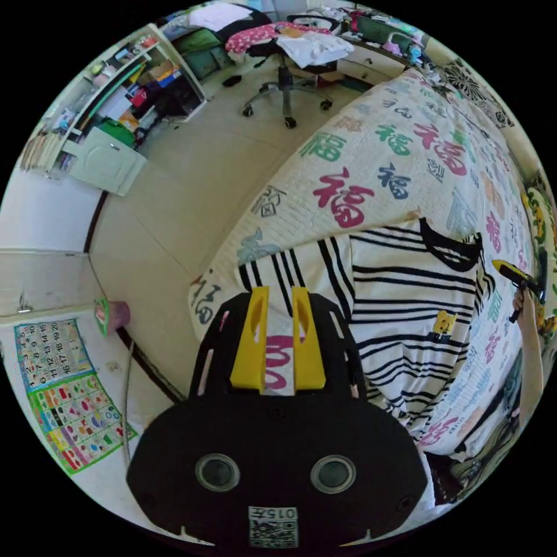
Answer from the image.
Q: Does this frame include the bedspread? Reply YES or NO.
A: YES
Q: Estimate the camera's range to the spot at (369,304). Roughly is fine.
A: Roughly 29 centimetres.
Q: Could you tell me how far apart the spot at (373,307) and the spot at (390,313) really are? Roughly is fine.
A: I get 4 centimetres.
